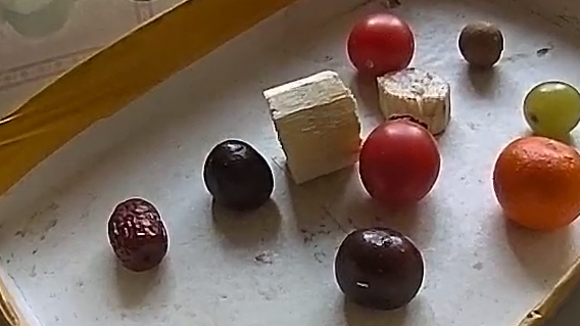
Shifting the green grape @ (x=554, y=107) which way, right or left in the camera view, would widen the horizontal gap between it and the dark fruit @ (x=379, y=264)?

Right

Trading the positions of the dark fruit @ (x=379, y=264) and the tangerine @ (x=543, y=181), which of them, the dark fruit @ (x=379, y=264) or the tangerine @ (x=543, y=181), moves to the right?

The dark fruit

